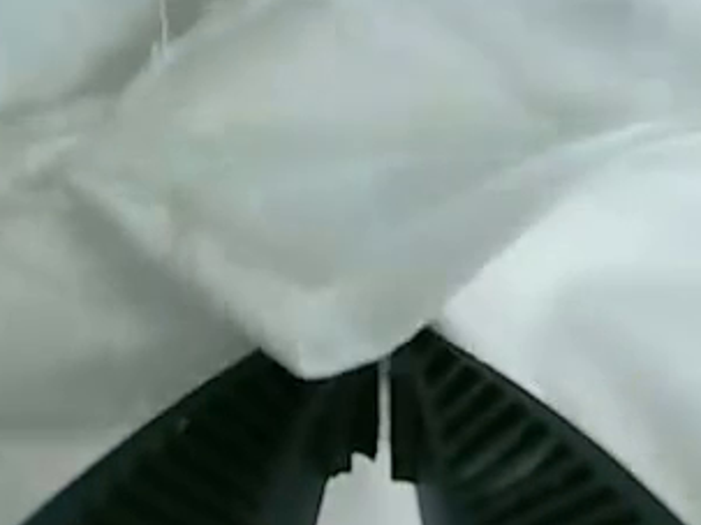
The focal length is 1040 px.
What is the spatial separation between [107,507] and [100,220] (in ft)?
0.159

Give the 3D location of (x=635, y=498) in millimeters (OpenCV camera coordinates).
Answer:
(26, 22, 97)

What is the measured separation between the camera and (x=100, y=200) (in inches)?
5.36

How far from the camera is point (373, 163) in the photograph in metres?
0.140

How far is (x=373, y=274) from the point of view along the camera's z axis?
5.37 inches

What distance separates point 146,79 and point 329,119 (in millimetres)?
24

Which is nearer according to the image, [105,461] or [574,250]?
[105,461]

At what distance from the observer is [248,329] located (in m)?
0.137

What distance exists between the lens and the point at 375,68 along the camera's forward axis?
0.139 meters

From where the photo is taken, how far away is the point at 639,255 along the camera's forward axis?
0.471ft

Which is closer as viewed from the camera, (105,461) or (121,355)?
(105,461)

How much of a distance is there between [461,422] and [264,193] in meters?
0.044

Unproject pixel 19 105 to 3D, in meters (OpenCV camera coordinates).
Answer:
(-0.043, -0.021, 0.139)

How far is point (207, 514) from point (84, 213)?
5.3cm

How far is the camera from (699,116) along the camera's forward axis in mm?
146

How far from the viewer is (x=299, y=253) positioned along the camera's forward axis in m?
0.137

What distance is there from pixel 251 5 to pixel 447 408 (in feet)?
0.199

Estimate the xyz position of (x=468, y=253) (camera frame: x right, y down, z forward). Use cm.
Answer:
(1.6, -0.1, 13.7)

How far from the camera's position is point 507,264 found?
0.139 meters

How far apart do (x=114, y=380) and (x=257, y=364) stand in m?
0.028
